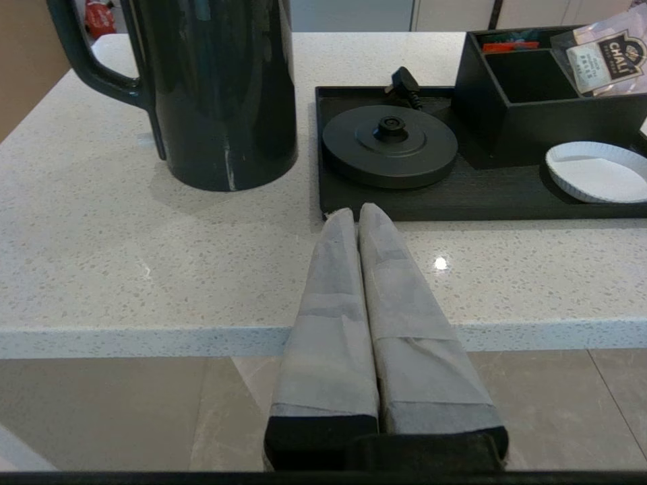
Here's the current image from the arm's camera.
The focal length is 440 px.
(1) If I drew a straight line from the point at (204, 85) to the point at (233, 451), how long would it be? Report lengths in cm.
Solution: 101.3 centimetres
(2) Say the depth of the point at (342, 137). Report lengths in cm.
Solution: 47.4 centimetres
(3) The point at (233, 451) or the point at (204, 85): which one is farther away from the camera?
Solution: The point at (233, 451)
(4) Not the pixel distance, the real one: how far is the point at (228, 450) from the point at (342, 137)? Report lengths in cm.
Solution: 95.1 centimetres
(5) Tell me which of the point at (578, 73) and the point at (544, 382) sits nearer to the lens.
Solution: The point at (578, 73)
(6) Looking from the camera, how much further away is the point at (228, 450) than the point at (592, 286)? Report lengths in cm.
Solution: 76.2 centimetres
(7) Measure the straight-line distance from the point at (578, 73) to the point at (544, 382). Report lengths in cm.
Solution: 104.3 centimetres
